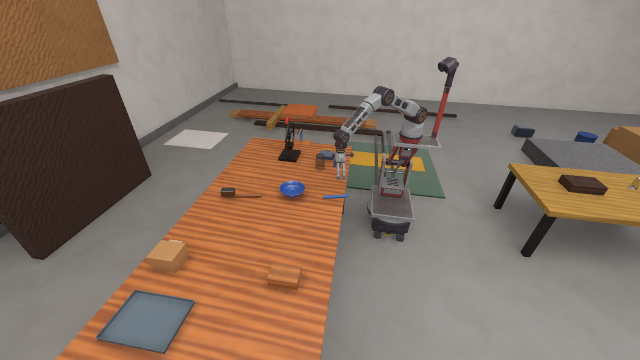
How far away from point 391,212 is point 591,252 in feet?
6.376

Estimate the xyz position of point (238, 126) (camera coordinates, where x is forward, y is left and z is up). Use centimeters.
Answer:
(488.6, 148.3, 97.3)

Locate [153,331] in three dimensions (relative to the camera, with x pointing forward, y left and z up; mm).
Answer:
(1119, 693, -631)

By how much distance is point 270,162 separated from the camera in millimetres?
2297

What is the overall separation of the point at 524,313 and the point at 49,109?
4170mm

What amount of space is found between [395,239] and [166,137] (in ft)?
12.994

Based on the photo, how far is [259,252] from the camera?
1482 mm

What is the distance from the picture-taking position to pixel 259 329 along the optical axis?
113.7cm

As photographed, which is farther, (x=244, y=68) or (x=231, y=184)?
(x=244, y=68)

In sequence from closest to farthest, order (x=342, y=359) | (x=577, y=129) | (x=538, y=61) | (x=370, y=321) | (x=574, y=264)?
(x=342, y=359) → (x=370, y=321) → (x=574, y=264) → (x=577, y=129) → (x=538, y=61)

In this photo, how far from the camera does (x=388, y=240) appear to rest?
8.634 ft

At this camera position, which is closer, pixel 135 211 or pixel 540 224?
pixel 540 224

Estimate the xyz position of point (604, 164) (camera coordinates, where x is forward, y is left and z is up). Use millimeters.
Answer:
(3538, -3748, 204)

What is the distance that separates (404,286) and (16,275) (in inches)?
126.22

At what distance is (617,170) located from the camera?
3415 millimetres

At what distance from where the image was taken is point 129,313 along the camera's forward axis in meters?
1.180

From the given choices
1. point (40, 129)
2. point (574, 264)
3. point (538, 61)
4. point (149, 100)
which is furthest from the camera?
point (538, 61)

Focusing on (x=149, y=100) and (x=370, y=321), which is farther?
(x=149, y=100)

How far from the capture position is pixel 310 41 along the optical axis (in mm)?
6152

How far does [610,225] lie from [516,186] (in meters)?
0.916

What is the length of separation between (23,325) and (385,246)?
282.1 centimetres

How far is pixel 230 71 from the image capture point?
21.791 feet

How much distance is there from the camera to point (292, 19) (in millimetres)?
5968
